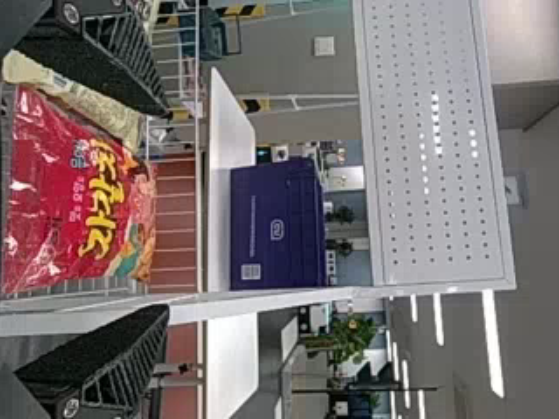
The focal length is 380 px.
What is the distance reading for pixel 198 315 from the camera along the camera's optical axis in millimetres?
327

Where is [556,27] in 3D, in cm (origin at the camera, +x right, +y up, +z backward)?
(166.1, 109.9, -209.4)

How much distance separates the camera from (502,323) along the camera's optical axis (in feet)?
10.737

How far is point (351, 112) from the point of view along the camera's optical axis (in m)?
2.399

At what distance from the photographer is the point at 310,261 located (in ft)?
4.338

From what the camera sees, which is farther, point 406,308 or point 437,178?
point 406,308

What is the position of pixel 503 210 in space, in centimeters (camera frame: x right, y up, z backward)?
(30.7, -0.1, -48.8)

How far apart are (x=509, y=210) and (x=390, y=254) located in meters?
2.978

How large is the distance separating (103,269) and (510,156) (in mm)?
3307

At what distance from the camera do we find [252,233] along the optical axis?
1406 millimetres

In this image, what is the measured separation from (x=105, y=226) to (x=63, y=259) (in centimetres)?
5.3

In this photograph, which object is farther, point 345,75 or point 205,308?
point 345,75

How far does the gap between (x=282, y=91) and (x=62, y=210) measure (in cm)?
216.9

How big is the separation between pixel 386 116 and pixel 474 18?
0.207 metres

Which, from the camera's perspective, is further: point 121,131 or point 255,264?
point 255,264

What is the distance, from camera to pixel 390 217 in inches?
20.04

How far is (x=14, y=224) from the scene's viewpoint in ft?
1.100

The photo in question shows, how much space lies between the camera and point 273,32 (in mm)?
2447

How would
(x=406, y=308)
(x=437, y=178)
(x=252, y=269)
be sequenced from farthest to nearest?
(x=406, y=308) > (x=252, y=269) > (x=437, y=178)

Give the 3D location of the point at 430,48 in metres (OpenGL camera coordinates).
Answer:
(0.225, 0.241, -0.541)

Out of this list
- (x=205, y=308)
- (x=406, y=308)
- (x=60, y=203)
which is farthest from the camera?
(x=406, y=308)

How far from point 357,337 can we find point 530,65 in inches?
262.64

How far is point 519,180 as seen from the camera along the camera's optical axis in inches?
113.61
